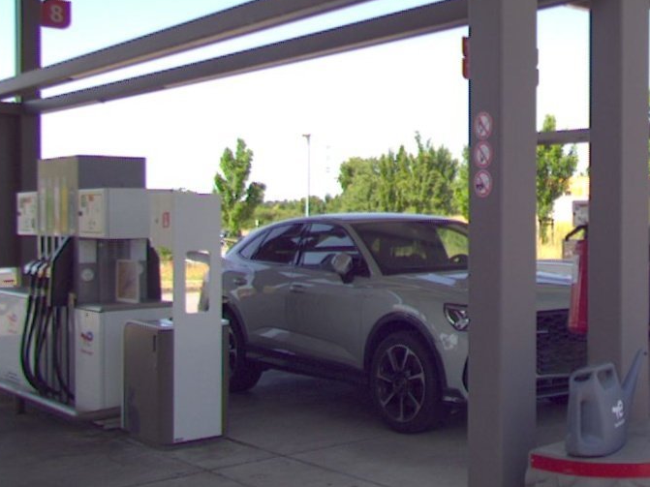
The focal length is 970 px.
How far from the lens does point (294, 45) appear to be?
20.2 feet

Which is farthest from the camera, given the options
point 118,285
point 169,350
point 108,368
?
point 118,285

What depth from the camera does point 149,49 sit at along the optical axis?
622cm

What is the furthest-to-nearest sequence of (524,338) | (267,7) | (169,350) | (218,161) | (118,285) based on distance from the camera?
(218,161) → (118,285) → (169,350) → (524,338) → (267,7)

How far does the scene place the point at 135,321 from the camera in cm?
748

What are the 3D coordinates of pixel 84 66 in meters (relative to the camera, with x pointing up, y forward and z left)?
(1.18, 7.06, 1.59)

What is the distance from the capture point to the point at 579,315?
162 inches

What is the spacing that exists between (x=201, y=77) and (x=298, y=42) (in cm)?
138

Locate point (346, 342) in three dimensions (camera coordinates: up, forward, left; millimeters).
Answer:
(-719, 7368, -177)

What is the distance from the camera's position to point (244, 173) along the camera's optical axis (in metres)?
41.7

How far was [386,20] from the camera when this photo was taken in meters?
5.33

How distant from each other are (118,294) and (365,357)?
2.02 metres

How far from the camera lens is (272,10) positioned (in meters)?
4.89

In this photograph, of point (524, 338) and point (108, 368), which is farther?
point (108, 368)

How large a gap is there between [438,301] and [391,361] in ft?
2.08

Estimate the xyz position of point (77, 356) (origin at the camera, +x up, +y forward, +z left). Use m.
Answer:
(-0.81, 7.71, 1.77)

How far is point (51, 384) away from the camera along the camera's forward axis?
8.36 meters

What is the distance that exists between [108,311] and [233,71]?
76.6 inches

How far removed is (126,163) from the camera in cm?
794

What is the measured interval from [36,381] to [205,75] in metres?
2.77

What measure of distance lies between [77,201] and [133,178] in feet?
1.55

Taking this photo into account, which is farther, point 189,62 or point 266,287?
point 266,287

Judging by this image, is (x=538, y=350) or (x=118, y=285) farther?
(x=118, y=285)
